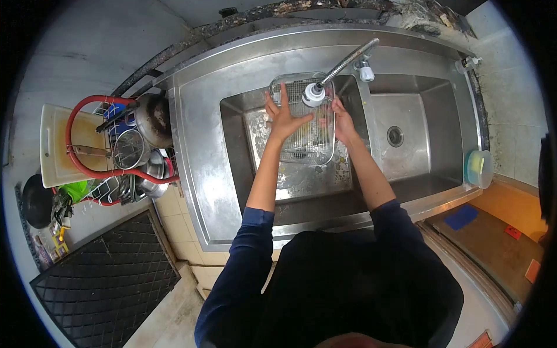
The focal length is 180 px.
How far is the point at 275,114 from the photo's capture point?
463 millimetres

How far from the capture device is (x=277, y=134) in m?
0.43

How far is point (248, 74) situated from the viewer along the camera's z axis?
57.1cm

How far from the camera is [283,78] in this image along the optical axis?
479 millimetres

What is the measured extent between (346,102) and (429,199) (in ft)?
1.99

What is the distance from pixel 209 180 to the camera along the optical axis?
0.65 meters

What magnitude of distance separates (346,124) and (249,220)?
35.4 centimetres

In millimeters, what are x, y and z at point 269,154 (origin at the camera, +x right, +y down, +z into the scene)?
(-21, -46, 421)

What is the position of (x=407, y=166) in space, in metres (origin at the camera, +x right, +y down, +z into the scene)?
(0.713, -0.048, 0.805)

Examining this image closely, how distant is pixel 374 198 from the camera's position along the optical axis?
38.3 cm

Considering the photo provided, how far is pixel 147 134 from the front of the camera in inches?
21.62

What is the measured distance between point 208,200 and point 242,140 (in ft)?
1.16

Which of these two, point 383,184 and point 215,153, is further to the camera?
point 215,153

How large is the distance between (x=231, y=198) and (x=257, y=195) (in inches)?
10.47

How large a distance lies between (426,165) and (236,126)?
3.572 feet

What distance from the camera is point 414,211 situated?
555 millimetres

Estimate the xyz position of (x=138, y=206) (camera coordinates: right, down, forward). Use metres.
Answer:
(-1.320, 0.292, 1.287)

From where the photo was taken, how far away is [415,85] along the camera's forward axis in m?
0.72

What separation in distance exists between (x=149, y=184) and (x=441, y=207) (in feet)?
4.35
